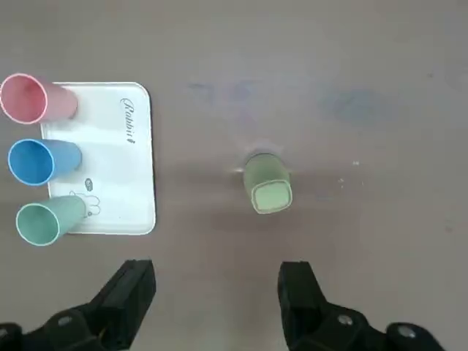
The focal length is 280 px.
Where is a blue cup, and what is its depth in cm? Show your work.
Position in the image: (33, 161)
Opposite edges: (44, 139), (44, 183)
Size in the image = 183 - 139 = 44 px
Actual size: about 7.8 cm
Distance = focal length * actual size / size in the image = 280 * 7.8 / 44 = 49.6 cm
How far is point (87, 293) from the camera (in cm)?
63.4
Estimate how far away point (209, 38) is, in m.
0.518
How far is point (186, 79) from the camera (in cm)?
53.4
